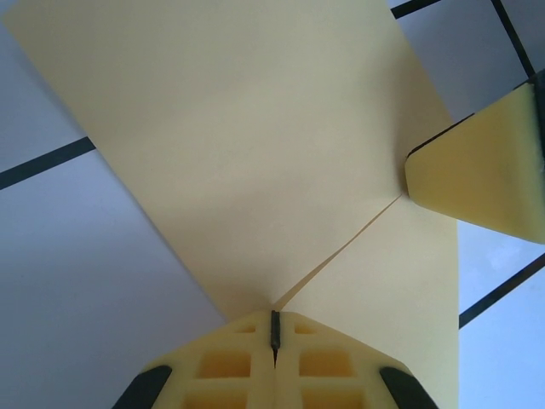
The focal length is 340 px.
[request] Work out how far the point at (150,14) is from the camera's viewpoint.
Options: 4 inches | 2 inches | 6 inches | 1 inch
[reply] 4 inches
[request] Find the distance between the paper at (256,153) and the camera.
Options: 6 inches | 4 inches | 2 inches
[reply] 4 inches
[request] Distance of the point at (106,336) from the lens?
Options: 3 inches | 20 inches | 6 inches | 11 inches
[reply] 3 inches
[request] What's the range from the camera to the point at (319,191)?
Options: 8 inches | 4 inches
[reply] 4 inches
